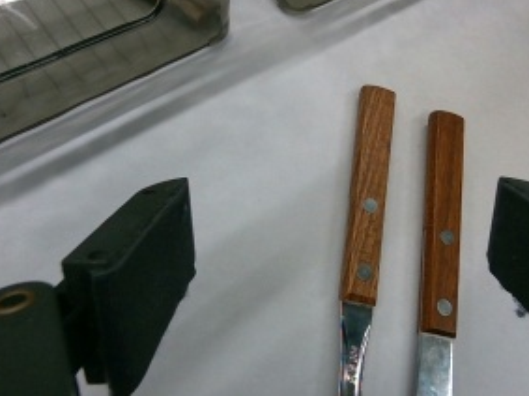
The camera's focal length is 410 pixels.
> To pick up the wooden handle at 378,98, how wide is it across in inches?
0.5 inches.
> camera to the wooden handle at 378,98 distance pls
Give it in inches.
7.3 inches.
